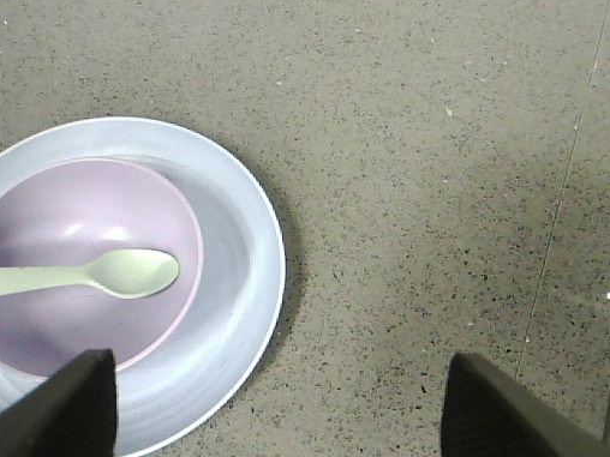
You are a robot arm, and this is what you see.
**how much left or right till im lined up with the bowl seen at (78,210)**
12.7 cm to the left

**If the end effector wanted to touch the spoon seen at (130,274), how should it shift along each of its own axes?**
9.2 cm to the left, 7.6 cm down, 23.1 cm forward

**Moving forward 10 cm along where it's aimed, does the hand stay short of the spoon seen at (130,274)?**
yes

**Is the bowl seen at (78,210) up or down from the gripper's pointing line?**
down

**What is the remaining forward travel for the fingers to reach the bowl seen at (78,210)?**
25.9 cm

